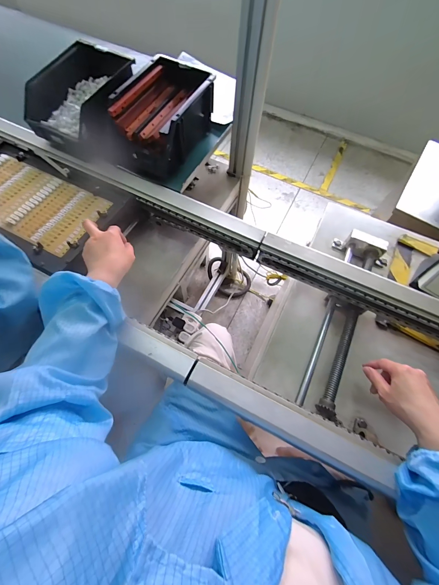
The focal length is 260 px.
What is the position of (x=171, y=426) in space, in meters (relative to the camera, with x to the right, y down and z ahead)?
(-0.101, 0.280, 0.540)

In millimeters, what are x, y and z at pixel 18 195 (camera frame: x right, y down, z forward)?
(-431, -208, 554)

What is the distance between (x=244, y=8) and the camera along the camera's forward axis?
45.1 cm

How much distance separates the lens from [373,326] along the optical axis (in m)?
0.57

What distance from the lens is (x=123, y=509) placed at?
18.4cm

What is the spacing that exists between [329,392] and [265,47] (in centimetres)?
66.0

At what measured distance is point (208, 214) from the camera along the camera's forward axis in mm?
551

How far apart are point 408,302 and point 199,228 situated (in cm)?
42.3

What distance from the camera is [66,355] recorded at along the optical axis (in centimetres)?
33.6

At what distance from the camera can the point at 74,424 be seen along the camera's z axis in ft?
0.93

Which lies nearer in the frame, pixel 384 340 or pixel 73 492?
pixel 73 492

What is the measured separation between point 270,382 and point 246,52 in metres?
0.64

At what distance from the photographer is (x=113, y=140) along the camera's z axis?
55.9 centimetres

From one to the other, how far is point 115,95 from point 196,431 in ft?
2.29

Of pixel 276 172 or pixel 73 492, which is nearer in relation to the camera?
pixel 73 492

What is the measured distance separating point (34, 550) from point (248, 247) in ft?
1.59

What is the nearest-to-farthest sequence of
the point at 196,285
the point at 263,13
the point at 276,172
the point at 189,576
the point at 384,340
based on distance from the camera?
the point at 189,576
the point at 263,13
the point at 384,340
the point at 196,285
the point at 276,172

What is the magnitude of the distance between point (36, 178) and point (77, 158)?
0.10 meters

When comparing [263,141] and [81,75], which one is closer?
[81,75]

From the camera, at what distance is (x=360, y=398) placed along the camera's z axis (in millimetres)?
503

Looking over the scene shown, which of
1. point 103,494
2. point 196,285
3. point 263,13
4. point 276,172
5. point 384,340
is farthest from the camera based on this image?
point 276,172

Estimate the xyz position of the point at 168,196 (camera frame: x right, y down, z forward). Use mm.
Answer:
(-111, -209, 561)

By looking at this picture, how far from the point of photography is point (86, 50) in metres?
0.61
